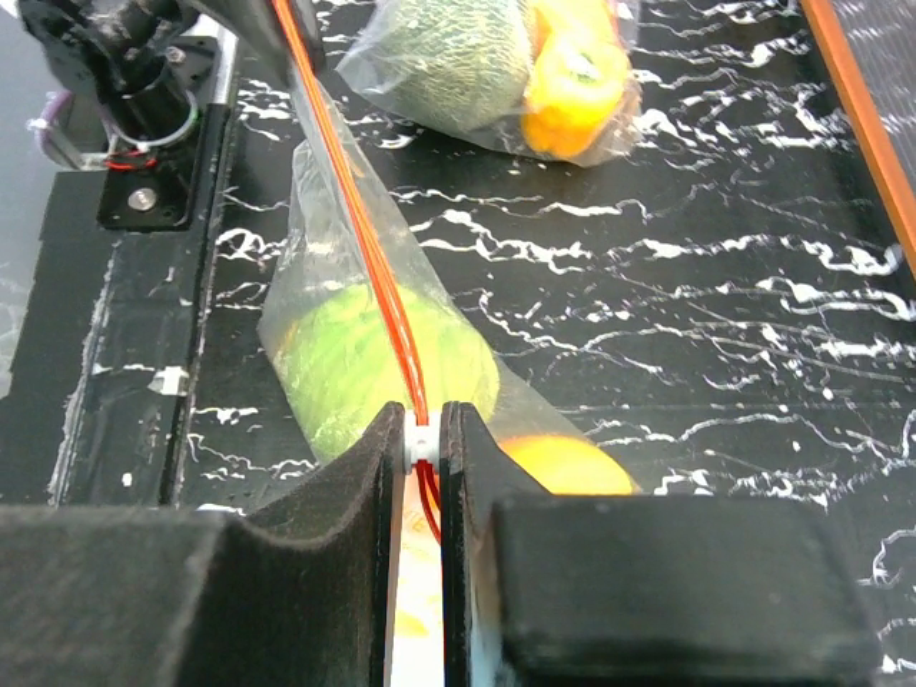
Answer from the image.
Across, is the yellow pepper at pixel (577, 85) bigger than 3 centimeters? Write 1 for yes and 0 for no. 1
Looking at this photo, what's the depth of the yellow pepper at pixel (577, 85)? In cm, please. Around 38.7 centimeters
